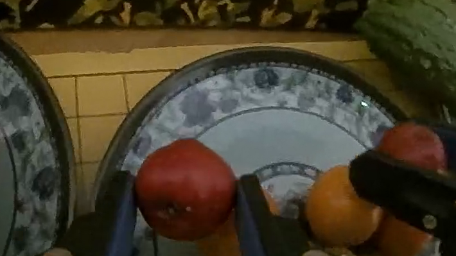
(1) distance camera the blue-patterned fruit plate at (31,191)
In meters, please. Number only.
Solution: 0.145
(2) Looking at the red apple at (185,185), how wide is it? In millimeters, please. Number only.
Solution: 29
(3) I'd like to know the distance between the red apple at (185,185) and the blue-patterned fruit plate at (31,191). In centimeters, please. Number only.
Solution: 7.3
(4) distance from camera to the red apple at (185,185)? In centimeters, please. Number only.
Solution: 10.7
